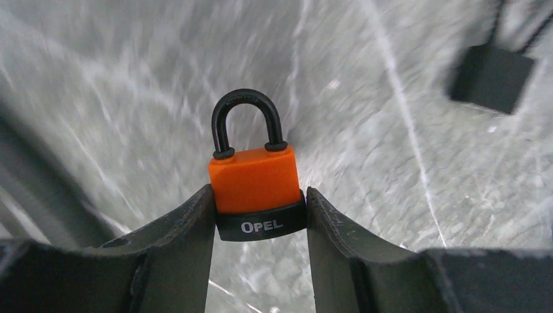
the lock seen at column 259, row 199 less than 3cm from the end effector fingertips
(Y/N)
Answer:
Y
